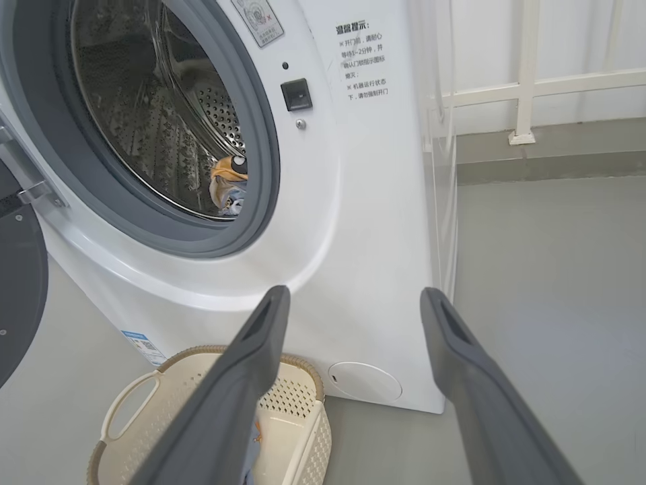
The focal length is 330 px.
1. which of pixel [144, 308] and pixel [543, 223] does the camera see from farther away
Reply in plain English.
Between pixel [144, 308] and pixel [543, 223], the more distant from the lens is pixel [543, 223].
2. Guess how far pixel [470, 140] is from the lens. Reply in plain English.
Seen from the camera, pixel [470, 140] lies at a depth of 98.4 cm.
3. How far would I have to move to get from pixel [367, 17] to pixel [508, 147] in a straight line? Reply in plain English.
Straight-line distance, pixel [367, 17] to pixel [508, 147]: 86.7 cm.
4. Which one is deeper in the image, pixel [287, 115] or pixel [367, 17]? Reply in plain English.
Of the pair pixel [367, 17] and pixel [287, 115], the one farther out is pixel [287, 115].
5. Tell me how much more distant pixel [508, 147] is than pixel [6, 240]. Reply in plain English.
Behind pixel [6, 240], at a greater camera distance, sits pixel [508, 147], by 47.8 cm.
